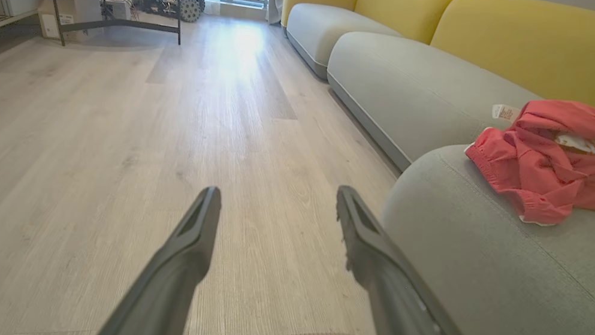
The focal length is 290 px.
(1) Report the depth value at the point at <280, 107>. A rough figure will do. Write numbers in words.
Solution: Fifty-seven inches
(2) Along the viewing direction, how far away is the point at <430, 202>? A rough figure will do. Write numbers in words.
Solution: Twenty-two inches
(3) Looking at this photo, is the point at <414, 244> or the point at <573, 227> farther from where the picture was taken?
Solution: The point at <414, 244>
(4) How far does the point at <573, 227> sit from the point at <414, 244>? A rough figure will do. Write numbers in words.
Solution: Ten inches
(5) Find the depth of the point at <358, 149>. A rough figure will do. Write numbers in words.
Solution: Forty-nine inches
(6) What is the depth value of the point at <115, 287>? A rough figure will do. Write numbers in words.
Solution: Twenty-three inches
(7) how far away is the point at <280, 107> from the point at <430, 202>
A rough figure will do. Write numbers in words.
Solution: Forty inches
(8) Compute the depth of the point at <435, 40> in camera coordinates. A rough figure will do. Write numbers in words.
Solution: Sixty-seven inches
